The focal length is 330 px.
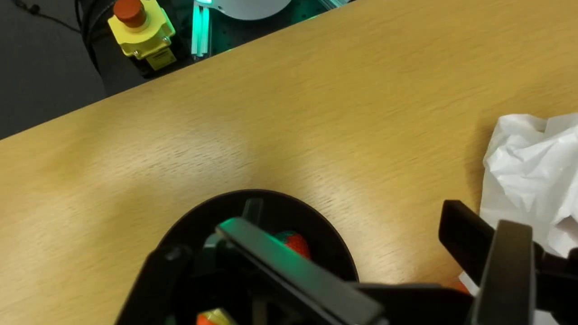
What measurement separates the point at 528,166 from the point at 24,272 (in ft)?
1.60

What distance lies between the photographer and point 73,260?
333mm

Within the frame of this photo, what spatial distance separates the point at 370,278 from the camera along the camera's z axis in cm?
31.7

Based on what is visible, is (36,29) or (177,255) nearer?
(177,255)

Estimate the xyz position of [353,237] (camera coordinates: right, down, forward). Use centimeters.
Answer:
(6.3, 7.2, 32.6)

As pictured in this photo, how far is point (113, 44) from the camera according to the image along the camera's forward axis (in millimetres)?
452

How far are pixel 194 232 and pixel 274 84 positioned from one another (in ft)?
0.60

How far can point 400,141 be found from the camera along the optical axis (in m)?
0.35

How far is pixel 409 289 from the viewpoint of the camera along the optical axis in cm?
9.3

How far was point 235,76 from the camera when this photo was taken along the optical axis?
0.38 meters

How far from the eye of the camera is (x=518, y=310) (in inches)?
2.92

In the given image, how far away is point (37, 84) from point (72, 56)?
5.8cm

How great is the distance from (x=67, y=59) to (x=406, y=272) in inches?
19.69

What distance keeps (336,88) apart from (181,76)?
0.18 m

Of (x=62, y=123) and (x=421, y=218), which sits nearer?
(x=421, y=218)

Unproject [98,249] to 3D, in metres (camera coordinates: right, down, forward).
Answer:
(-0.194, 0.086, 0.335)

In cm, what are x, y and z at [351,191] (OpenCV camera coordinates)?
(6.2, 2.8, 33.9)

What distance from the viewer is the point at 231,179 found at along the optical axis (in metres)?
0.35

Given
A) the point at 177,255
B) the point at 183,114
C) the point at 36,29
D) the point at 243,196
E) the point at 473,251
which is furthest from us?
the point at 36,29

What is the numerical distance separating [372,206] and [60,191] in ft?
1.07

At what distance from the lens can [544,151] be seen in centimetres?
28.0

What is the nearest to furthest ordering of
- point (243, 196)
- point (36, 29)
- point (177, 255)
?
point (177, 255)
point (243, 196)
point (36, 29)

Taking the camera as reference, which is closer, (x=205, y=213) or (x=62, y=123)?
(x=205, y=213)
